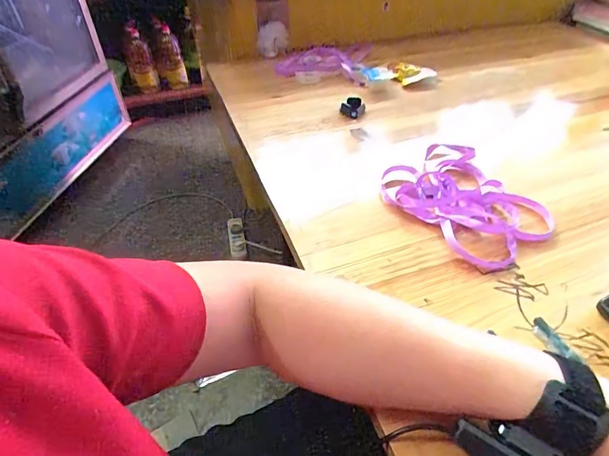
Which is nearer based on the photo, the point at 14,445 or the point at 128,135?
the point at 14,445

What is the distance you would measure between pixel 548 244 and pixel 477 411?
0.775ft

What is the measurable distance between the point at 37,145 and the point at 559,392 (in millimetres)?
1949

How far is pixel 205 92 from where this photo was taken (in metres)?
1.99

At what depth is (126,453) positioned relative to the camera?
19.8 centimetres

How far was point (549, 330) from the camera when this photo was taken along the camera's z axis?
1.095 ft

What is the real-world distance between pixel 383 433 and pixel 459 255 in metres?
0.20

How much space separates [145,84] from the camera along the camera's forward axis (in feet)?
7.48

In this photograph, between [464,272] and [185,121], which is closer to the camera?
[464,272]

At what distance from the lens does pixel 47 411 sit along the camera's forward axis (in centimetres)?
17.5

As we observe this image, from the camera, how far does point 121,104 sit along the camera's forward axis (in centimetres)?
201.1

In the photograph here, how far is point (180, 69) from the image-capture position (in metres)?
2.16

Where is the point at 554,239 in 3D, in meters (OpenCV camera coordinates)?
(0.261, 0.012, 0.420)

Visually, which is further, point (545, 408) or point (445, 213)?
point (445, 213)

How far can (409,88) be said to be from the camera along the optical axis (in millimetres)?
682

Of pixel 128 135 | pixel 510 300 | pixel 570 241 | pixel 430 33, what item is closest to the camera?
pixel 510 300

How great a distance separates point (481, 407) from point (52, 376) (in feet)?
0.78

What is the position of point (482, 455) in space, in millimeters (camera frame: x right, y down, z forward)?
(119, 152, 269)

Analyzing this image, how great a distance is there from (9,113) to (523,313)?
1.62 m

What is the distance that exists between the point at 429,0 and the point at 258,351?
3.017 ft

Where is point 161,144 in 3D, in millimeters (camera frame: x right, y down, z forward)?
(-713, -415, 2001)

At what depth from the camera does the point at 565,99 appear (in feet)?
2.25

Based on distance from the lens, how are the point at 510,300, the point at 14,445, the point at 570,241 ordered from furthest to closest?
the point at 570,241
the point at 510,300
the point at 14,445
